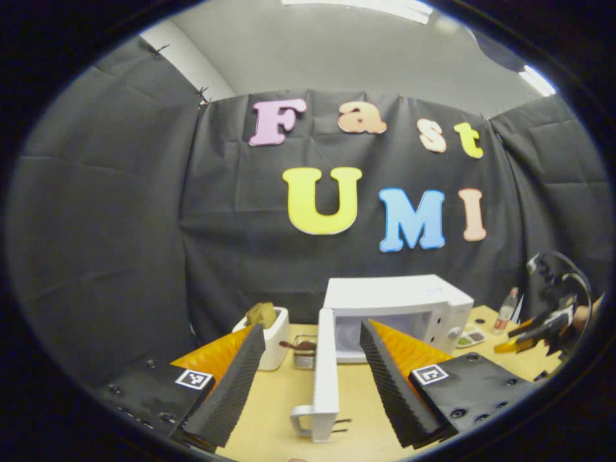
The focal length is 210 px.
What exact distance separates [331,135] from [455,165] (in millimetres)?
710

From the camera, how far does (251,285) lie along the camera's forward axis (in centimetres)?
89.5

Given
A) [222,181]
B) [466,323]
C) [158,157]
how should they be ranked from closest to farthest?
[466,323] < [158,157] < [222,181]

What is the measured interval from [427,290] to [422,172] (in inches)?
26.69

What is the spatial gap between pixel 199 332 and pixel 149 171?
3.204 ft

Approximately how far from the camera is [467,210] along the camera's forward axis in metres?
0.828

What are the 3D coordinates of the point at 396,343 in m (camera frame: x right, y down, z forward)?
(0.056, 0.080, 0.102)

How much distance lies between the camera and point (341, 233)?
884 mm

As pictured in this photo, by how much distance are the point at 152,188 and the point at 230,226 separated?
1.373ft

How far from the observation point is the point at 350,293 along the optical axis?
594mm

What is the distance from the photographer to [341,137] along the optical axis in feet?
3.055

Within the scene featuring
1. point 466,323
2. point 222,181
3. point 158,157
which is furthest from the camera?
point 222,181

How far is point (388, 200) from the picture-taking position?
86.1 cm

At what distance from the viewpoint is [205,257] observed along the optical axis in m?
0.894

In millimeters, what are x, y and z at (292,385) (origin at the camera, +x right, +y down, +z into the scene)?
(-47, 516, 437)

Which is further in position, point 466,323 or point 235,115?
point 235,115

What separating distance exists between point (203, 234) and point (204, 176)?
0.326m

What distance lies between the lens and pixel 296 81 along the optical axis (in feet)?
6.480

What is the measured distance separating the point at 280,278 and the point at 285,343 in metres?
0.423

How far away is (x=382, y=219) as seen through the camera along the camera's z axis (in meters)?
0.874

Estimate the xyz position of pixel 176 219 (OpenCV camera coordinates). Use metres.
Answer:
(-0.620, -0.063, 0.827)

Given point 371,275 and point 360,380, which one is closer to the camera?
point 360,380
